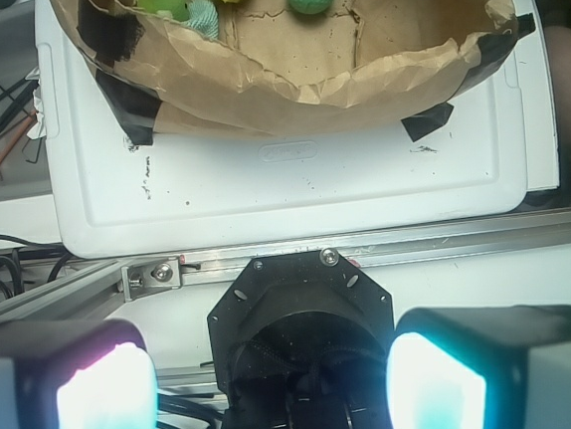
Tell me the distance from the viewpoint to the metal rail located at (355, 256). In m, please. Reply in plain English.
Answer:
Relative to the camera, the metal rail located at (355, 256) sits at a depth of 0.281 m.
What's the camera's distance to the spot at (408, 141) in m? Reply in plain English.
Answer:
The distance from the camera to the spot at (408, 141) is 0.285 m.
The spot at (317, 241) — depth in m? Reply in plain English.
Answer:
The camera is separated from the spot at (317, 241) by 0.279 m.
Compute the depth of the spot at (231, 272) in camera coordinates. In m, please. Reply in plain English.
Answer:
The depth of the spot at (231, 272) is 0.280 m.
